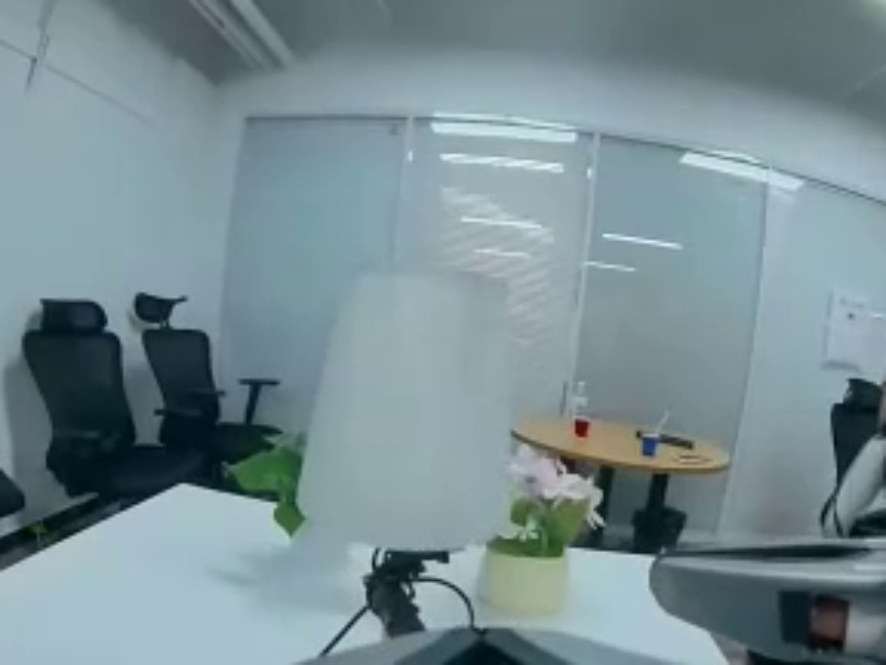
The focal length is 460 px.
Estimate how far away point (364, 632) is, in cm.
47.5
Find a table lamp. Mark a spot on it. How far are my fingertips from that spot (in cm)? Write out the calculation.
Where the fingertips would meet: pixel (503, 610), depth ≈ 11.0 cm
Table lamp: pixel (401, 417), depth ≈ 26.5 cm
Forward = object depth - fingertip depth = 26.5 - 11.0 = 15.5 cm
Right of the fingertips ≈ -4.8 cm
Down from the fingertips ≈ -4.2 cm
Distance = sqrt(forward^2 + right^2 + down^2) = sqrt(15.5^2 + (-4.8)^2 + (-4.2)^2) = 16.8 cm
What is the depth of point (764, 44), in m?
2.17
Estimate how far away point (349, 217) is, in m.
2.56
